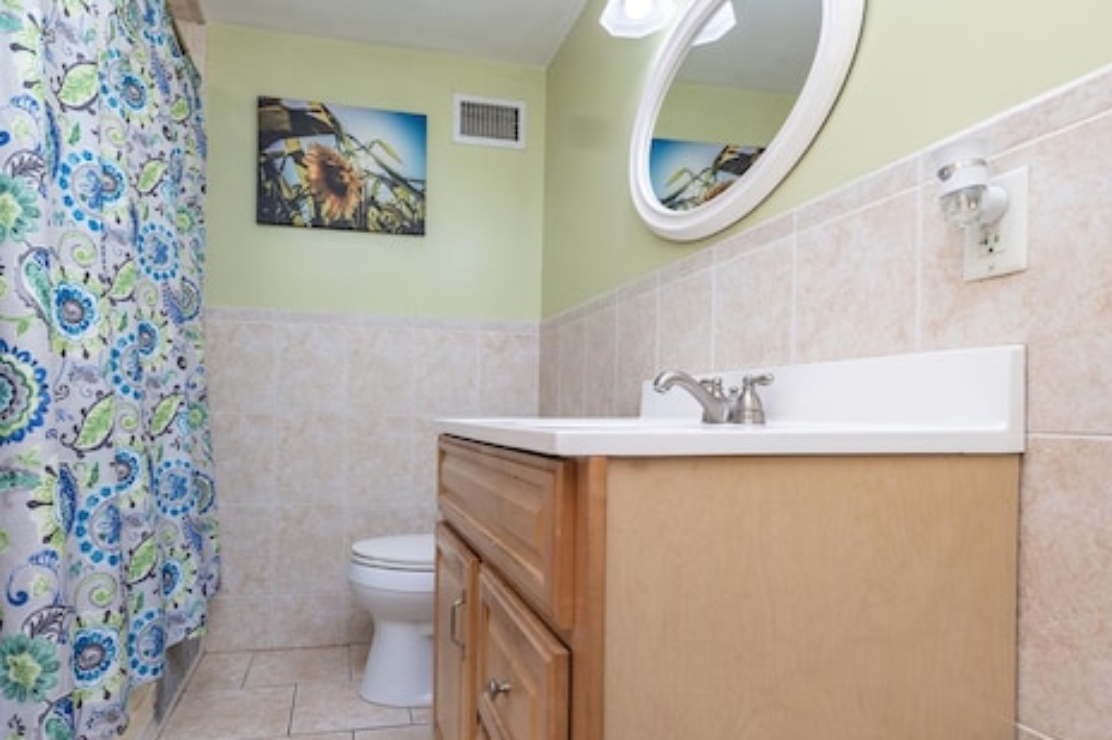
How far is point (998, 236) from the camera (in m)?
0.71
